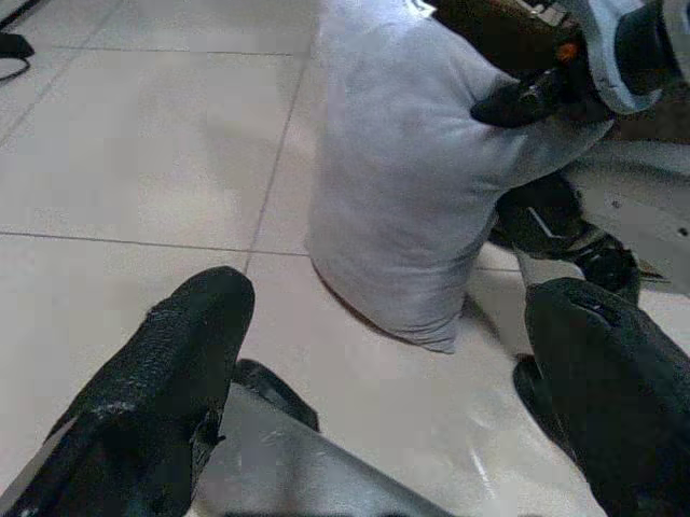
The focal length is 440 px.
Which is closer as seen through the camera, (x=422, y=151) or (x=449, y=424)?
(x=422, y=151)

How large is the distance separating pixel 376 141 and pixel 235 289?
33.4 cm

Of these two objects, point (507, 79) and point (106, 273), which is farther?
point (106, 273)

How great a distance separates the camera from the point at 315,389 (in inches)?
21.62

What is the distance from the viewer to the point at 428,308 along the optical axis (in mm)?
542

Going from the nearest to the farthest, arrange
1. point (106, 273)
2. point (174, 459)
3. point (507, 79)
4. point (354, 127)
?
point (174, 459) < point (507, 79) < point (354, 127) < point (106, 273)

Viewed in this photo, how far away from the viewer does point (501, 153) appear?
0.352 meters

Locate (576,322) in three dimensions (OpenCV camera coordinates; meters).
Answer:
(0.042, 0.012, 0.082)

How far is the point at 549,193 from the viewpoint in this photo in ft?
1.254

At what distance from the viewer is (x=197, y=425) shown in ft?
0.234

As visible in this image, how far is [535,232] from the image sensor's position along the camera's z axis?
15.95 inches

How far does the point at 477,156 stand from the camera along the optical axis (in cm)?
36.1

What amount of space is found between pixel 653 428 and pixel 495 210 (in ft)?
1.279

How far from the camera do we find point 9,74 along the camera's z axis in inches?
35.98

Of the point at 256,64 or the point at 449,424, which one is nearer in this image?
the point at 449,424

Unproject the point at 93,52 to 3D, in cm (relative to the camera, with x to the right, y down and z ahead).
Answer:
(-56.4, -45.7, 95.4)

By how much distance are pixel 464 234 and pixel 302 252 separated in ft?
0.943

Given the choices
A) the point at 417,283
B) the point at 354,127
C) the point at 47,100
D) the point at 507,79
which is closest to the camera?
the point at 507,79

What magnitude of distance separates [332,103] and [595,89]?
238 millimetres

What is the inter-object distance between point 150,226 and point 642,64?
65.5 centimetres

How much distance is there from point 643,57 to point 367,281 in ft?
1.192

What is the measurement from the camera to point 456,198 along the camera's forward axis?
400 mm

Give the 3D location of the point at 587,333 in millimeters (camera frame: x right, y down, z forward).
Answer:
(42, 13, 78)
